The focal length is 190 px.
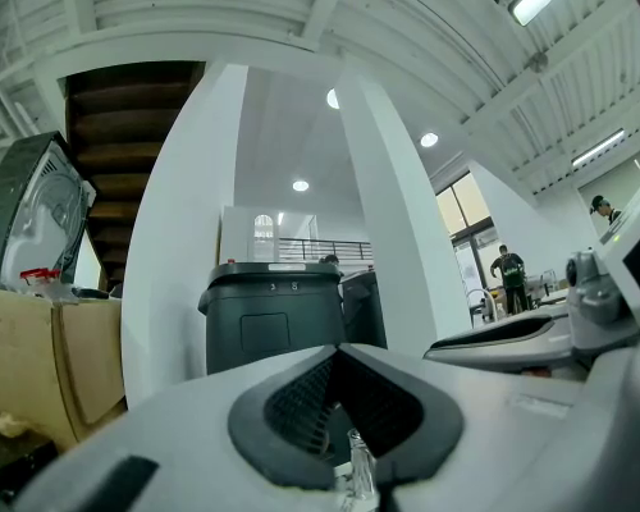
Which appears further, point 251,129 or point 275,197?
point 275,197

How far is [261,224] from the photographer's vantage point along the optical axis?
1786mm

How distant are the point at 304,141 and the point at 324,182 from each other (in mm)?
1395

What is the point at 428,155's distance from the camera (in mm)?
4348

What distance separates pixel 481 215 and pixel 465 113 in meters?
4.022

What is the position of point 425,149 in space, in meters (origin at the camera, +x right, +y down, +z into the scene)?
(2.652, -2.727, 4.165)

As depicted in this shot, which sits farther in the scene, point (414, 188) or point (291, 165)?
point (291, 165)

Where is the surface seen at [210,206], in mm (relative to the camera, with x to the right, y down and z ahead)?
(-775, -345, 1263)

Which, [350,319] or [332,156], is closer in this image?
[350,319]

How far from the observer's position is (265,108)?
339.3cm

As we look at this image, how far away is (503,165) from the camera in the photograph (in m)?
2.046

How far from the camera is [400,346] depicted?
619mm

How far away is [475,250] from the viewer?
181.94 inches

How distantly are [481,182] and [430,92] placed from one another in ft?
13.810

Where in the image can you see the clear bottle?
(360, 467)

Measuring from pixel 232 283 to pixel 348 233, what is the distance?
590.3 centimetres

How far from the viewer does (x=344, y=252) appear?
237.28 inches

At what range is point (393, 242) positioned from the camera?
2.164 feet
